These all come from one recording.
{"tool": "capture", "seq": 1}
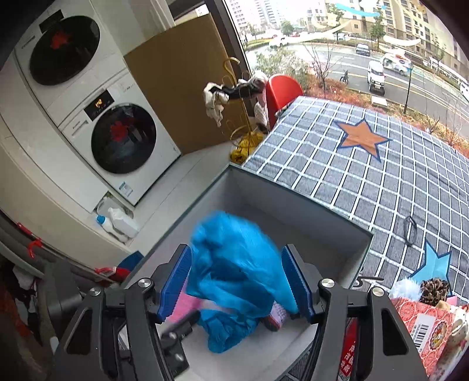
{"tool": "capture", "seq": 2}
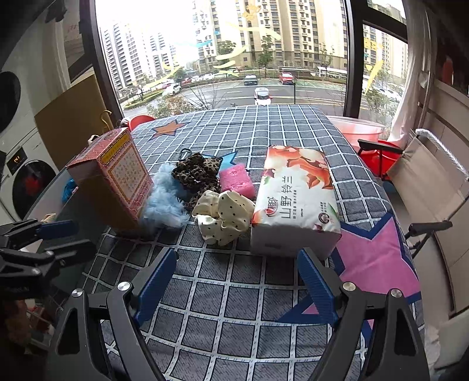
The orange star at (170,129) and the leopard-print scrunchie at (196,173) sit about 38.0 centimeters from each other.
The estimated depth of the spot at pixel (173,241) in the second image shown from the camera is 23.9 centimeters.
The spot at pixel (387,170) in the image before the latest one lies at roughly 26.2 centimeters from the camera.
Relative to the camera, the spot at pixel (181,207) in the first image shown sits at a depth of 111.6 centimeters.
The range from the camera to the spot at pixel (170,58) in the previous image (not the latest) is 77.2 centimeters.
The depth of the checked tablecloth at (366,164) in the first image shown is 28.6 centimeters.
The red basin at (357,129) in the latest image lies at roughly 64.6 centimeters from the camera.
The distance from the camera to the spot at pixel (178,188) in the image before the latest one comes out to 122.5 centimeters.
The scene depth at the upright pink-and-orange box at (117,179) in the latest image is 18.5 centimeters.
